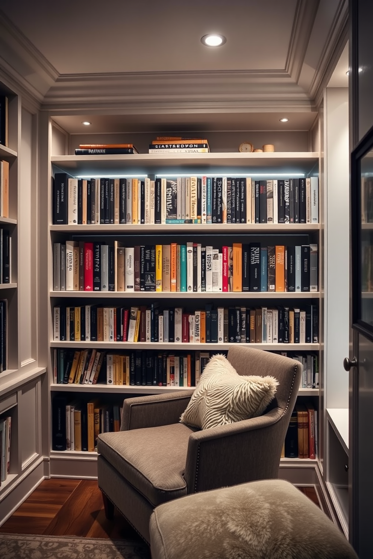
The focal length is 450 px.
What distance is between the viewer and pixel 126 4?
1941 mm

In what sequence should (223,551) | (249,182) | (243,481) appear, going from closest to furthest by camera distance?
(223,551)
(243,481)
(249,182)

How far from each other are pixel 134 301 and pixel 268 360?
1193 mm

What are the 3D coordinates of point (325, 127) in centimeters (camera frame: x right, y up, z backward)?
(76, 83, -247)

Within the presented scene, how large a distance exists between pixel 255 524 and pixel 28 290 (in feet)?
6.51

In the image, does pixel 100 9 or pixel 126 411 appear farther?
pixel 126 411

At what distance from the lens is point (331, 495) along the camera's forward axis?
2.28 metres

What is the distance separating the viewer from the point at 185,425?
2.35 m

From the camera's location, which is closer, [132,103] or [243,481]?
[243,481]

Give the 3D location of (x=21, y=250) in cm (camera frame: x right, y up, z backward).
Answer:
(-96, 17, -264)

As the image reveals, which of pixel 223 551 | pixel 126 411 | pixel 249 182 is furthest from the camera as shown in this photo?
pixel 249 182

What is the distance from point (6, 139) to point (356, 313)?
2.06m

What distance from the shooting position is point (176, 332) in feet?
9.30

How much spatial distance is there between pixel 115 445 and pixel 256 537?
3.52 feet

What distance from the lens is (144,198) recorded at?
2816 millimetres

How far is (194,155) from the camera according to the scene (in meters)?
2.75

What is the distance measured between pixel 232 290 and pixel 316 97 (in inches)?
48.9

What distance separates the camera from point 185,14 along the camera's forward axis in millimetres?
2010

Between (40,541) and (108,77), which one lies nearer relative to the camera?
(40,541)

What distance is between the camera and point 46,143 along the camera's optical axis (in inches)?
112

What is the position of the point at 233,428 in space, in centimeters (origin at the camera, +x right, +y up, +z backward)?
(19, -62, -188)

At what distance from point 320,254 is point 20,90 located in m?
1.95

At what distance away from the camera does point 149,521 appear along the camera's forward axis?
5.38 feet
